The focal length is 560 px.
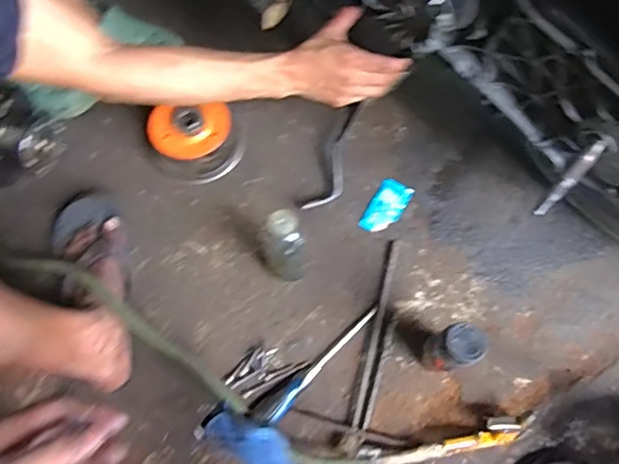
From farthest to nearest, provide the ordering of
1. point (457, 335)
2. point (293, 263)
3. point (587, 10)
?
1. point (293, 263)
2. point (457, 335)
3. point (587, 10)

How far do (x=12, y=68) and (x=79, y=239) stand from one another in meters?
0.316

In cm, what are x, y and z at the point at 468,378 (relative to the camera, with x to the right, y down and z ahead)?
(22.6, 20.9, 78.9)

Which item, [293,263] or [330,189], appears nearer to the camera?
[293,263]

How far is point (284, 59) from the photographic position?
682 mm

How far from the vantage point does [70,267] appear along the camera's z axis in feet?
2.658

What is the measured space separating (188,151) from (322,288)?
0.934 ft

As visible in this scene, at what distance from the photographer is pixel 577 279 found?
833 mm

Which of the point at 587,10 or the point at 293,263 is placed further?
the point at 293,263

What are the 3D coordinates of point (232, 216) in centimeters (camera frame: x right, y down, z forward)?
(-11.9, -2.5, 87.4)

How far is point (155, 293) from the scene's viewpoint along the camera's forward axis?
0.842 metres

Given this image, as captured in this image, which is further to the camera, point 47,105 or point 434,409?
point 47,105

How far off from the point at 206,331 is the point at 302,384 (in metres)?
0.160

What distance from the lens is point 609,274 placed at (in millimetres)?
836

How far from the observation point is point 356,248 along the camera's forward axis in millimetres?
855

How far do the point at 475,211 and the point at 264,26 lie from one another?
0.427m

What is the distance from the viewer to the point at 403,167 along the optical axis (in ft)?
2.922

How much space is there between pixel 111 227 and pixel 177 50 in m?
0.313

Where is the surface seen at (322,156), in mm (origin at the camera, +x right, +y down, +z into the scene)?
(21, -120, 879)

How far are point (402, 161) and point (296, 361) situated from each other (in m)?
0.356

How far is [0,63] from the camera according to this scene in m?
0.565

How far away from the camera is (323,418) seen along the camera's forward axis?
2.556 ft

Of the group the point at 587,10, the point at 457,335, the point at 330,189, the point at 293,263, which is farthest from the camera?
the point at 330,189
